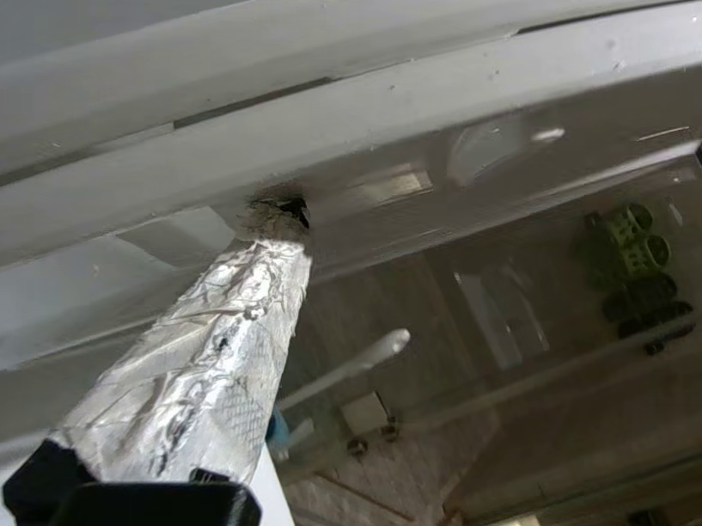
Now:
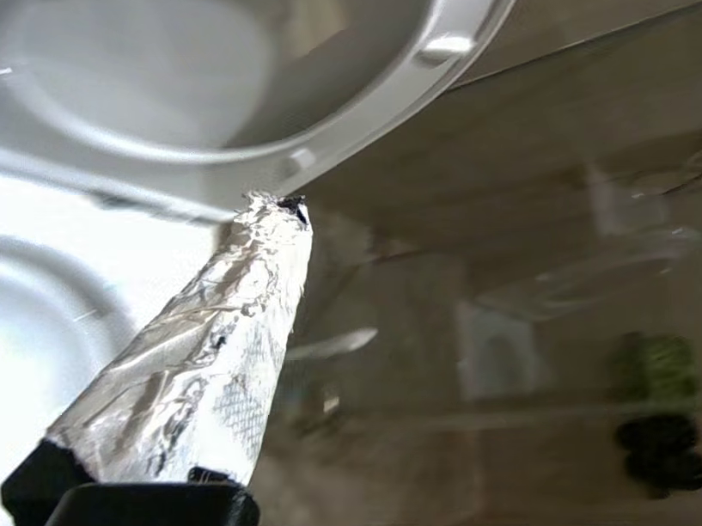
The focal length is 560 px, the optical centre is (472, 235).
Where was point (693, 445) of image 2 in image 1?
[673, 295]
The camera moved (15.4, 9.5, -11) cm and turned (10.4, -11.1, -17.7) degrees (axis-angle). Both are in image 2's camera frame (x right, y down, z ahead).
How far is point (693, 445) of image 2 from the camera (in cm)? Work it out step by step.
In image 1: (673, 295)
Lens distortion: small
Corrected for the turn = (673, 295) rotated by (-10.4, 11.1, 17.7) degrees = (769, 497)
Shift in x = 769 − 693 = 76 px
Pixels from centre = 769 − 472 = 297 px
Depth = (focal length × move right − pixels from centre × move ahead) ÷ shift = (560 × 15.4 − 297 × (-11)) ÷ 76 = (8624 − (-3267)) ÷ 76 = 11891 ÷ 76 = 156.5 cm
